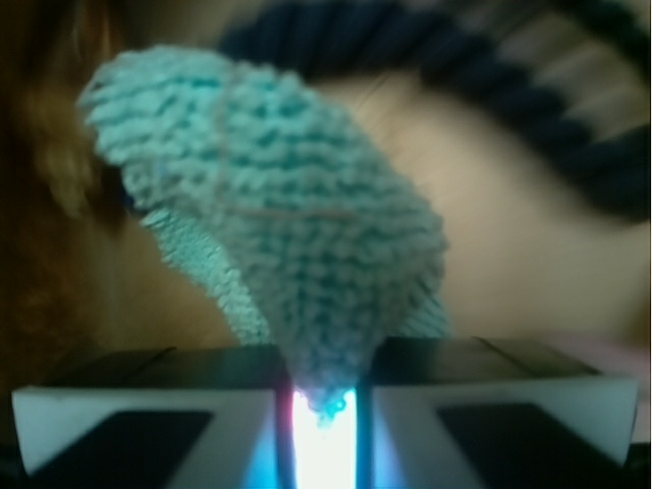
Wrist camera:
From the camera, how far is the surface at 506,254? 2.8 in
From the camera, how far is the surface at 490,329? 2.7 in
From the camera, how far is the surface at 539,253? 2.9 in
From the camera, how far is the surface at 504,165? 2.7 in
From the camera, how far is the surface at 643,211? 2.7 in
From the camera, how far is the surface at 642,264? 2.7 in
